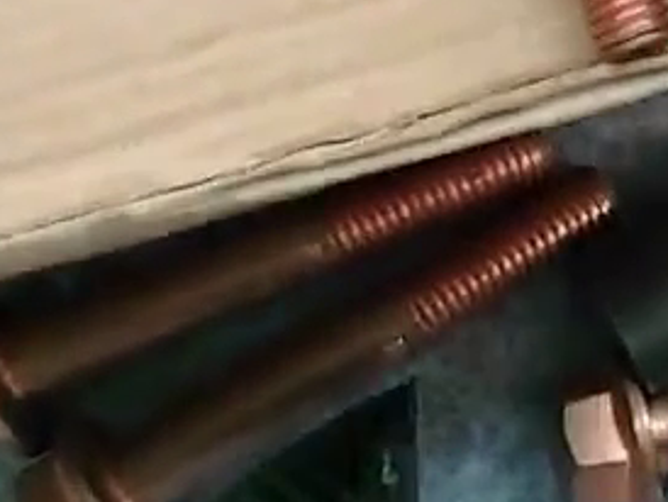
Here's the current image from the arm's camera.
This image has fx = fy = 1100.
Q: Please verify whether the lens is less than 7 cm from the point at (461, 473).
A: No.
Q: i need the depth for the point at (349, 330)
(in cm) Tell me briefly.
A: Depth: 12.1 cm.
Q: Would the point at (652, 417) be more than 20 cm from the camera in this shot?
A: No.
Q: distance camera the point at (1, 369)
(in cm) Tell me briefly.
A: Close to 12.0 cm.
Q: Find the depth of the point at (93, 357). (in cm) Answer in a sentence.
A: The camera is 12.3 cm from the point at (93, 357).
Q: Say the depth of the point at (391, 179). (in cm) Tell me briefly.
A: Looks like 12.1 cm.
